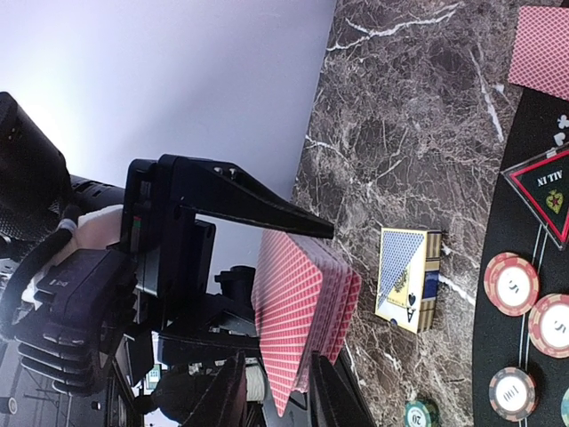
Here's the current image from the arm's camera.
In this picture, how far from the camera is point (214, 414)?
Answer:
2.4 inches
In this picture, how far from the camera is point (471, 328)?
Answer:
7.7 inches
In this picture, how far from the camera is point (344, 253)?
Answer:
15.7 inches
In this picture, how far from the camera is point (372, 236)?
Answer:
13.4 inches
